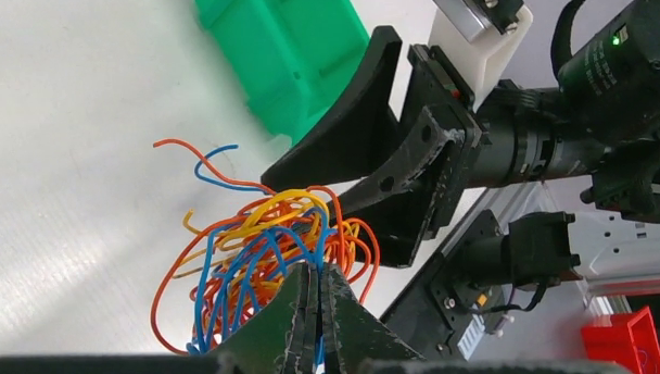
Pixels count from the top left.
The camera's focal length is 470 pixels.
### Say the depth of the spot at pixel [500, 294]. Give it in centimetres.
about 63.1cm

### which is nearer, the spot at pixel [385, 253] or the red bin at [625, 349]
the spot at pixel [385, 253]

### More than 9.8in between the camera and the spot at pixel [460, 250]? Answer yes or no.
yes

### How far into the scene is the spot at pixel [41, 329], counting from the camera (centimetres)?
about 30.4cm

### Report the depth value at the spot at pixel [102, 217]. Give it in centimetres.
about 34.9cm

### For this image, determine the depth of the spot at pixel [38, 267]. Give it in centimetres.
about 31.3cm

